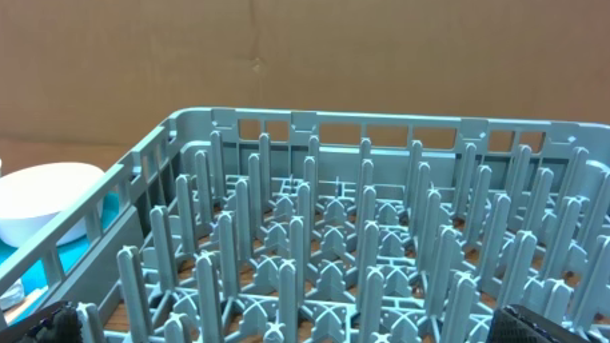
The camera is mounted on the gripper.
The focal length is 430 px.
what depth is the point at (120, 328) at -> 32.8 centimetres or so.
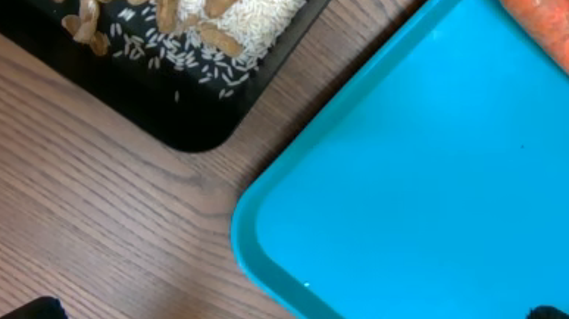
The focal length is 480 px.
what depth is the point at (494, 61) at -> 27.2 centimetres or so.
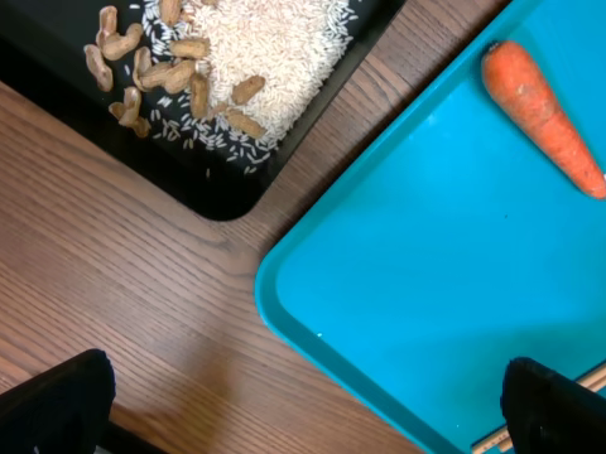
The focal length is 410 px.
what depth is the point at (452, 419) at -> 34.9 centimetres or so.
